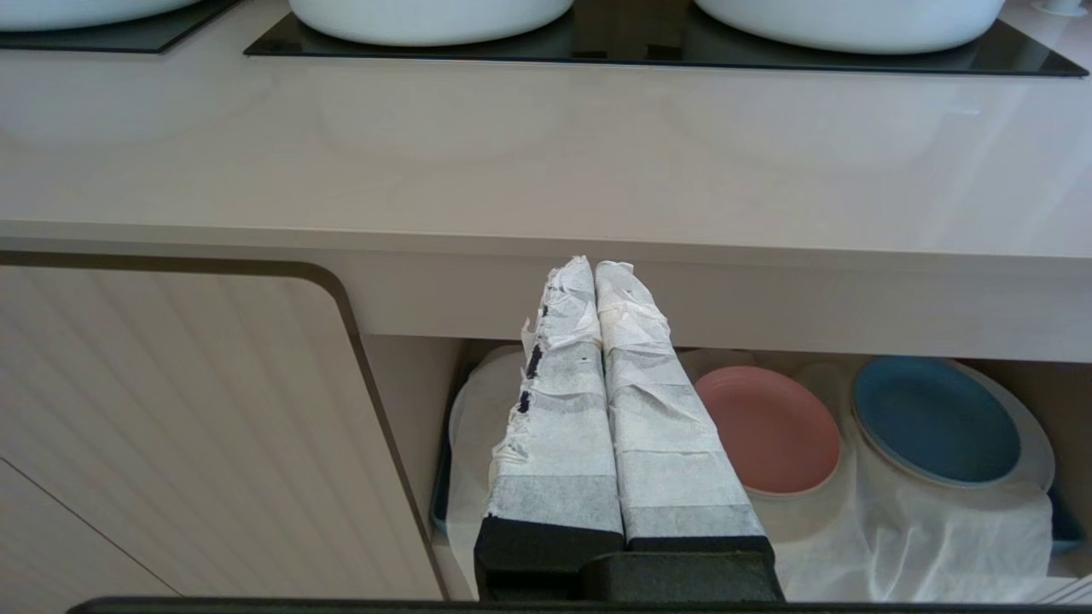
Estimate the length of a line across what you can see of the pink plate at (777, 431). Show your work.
Real size: about 18.3 cm
Endpoints: (747, 366), (806, 491)
Apparent size = sqrt((806 - 747)^2 + (491 - 366)^2) = 138 px
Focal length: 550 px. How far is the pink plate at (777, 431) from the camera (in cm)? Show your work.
Distance = focal length * real size / apparent size = 550 * 18.3 / 138 = 72.9 cm
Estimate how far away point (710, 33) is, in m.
0.583
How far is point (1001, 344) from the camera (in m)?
0.384
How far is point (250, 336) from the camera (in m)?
0.400
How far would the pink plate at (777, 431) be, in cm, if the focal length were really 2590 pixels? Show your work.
Distance = focal length * real size / apparent size = 2590 * 18.3 / 138 = 343.5 cm
